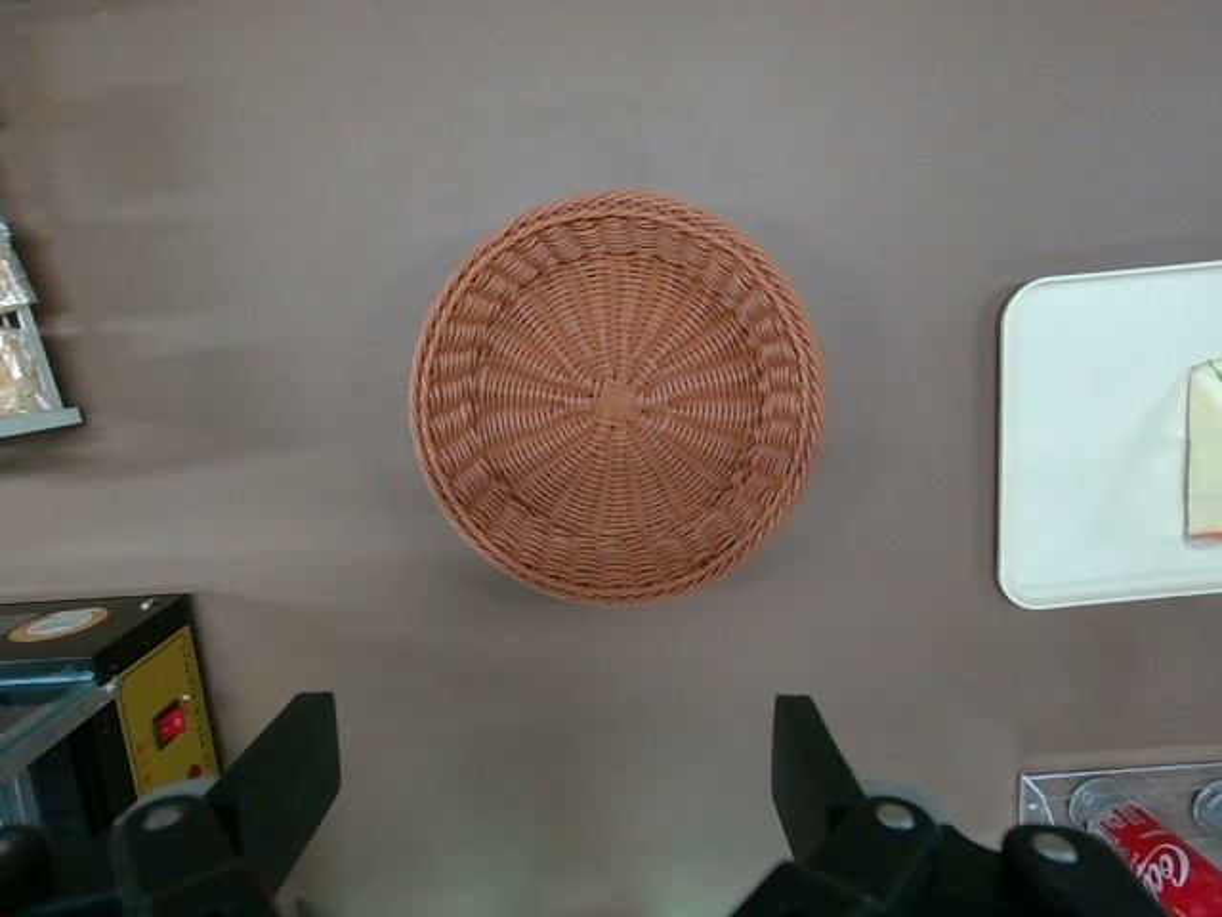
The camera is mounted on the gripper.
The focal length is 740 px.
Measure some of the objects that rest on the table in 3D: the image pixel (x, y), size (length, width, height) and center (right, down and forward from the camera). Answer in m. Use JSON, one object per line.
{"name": "round wicker basket", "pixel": [617, 396], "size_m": [0.284, 0.281, 0.060], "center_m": [0.004, -0.039, 0.549]}

